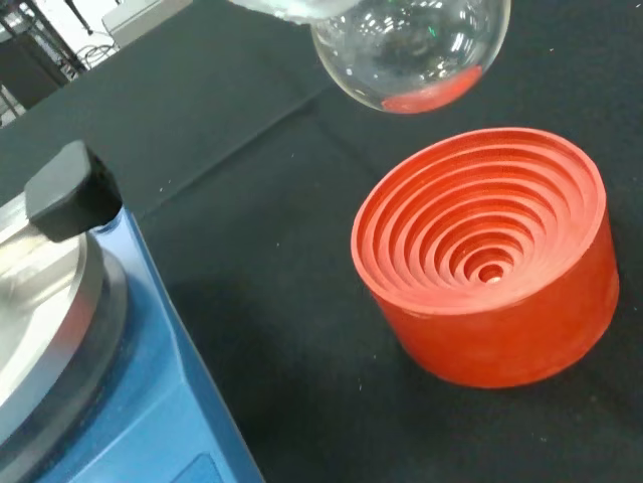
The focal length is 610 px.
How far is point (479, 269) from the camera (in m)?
0.259
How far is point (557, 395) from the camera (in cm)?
22.2
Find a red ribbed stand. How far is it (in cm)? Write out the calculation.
Location: (480, 244)
Endpoints: (465, 134), (503, 387)
Span in the image = sqrt((503 - 465)^2 + (387 - 134)^2) = 256 px
Physical span ≈ 10.4 cm
Distance = focal length * physical span / span in the image = 610 * 10.4 / 256 = 24.8 cm
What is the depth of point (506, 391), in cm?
23.1
